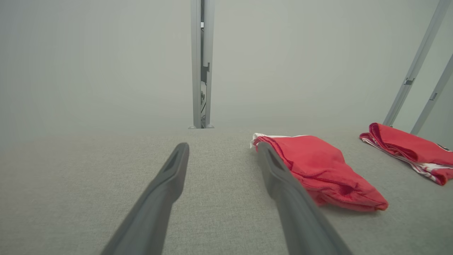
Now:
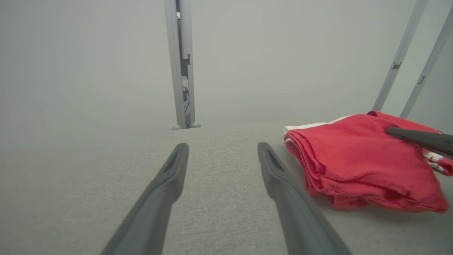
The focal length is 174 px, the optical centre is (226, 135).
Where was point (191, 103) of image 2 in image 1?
[207, 107]
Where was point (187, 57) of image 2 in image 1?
[207, 65]
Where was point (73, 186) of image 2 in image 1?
[112, 166]
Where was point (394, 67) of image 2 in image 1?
[407, 83]
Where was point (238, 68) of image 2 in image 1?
[252, 77]
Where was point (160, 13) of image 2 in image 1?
[187, 25]
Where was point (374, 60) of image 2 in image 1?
[386, 75]
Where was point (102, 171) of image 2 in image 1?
[135, 157]
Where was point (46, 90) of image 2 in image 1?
[83, 87]
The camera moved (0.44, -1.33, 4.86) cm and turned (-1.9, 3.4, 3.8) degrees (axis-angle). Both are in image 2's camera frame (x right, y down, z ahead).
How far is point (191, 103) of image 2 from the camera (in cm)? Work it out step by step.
In image 1: (207, 107)
Lens distortion: small
With the camera's turn undone = (207, 107) rotated by (1.9, -3.4, -3.8) degrees = (194, 102)
Parallax in x = 194 − 191 = 3 px, too small to triangulate
Depth ≈ 67.8 cm
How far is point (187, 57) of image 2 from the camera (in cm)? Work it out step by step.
In image 1: (207, 65)
Lens distortion: small
With the camera's turn undone = (207, 65) rotated by (1.9, -3.4, -3.8) degrees = (191, 59)
Parallax in x = 191 − 187 = 4 px, too small to triangulate
Depth ≈ 59.3 cm
